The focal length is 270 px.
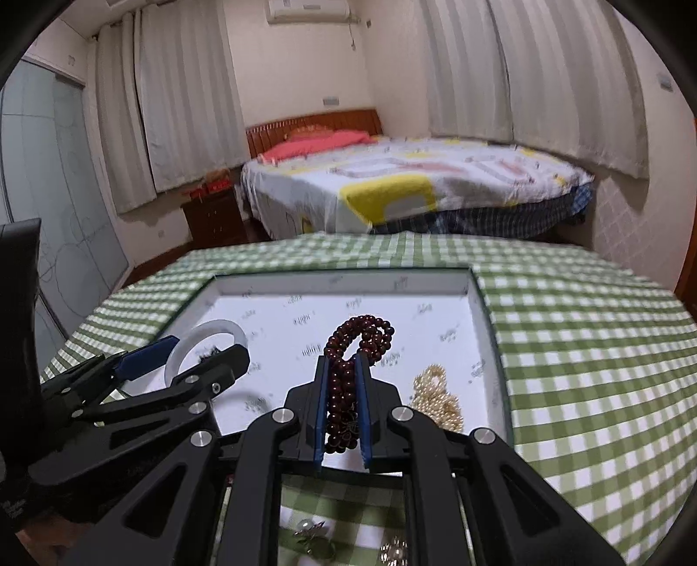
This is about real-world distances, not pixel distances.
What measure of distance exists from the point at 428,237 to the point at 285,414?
0.455 metres

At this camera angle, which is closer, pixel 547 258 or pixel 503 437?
pixel 503 437

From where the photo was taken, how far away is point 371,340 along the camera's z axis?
14.7cm

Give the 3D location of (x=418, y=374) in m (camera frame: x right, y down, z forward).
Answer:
(0.063, 0.062, 0.205)

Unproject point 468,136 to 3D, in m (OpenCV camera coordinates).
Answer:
(0.902, -1.145, 1.473)

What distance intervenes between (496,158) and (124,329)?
4.207ft

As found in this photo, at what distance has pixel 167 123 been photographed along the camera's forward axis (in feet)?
5.107

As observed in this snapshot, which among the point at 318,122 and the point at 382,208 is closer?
the point at 382,208

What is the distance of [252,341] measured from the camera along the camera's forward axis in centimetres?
27.3

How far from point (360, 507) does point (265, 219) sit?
1.570 metres

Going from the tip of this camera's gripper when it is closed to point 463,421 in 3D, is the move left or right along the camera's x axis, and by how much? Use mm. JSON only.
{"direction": "right", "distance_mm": 86}

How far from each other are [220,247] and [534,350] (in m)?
2.300

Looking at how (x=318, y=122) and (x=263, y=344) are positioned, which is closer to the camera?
(x=263, y=344)

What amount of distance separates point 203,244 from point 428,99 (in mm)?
2218

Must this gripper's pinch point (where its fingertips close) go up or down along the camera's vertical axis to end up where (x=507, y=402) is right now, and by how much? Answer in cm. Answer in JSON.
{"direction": "down", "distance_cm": 2.7}

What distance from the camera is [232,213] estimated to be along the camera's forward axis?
201.2 centimetres

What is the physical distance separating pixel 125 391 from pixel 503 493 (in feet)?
0.978

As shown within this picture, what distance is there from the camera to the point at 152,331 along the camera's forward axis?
1.058ft

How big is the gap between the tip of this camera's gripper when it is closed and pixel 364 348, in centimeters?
2.0

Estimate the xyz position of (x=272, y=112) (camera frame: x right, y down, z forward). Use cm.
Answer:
(-65.6, -177.8, 204.6)

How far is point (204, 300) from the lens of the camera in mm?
333

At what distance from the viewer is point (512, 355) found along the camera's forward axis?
0.649 ft

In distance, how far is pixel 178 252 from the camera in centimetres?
219.7

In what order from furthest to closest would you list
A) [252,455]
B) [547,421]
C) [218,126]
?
[218,126], [547,421], [252,455]

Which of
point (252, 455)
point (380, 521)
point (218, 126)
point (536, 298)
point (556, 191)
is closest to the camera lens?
point (252, 455)

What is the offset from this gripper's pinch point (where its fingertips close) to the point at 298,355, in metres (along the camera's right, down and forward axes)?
(-0.041, 0.017, 0.117)

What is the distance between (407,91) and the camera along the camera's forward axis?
186.1cm
